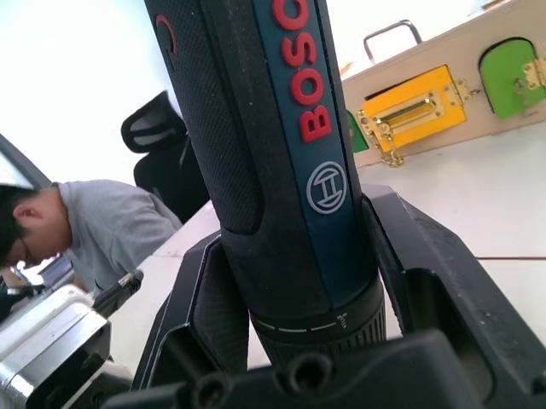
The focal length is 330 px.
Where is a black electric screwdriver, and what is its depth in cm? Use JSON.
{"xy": [252, 66], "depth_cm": 5.6}
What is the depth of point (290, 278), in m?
0.07
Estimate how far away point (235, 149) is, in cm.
6.2
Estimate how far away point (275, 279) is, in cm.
7.2
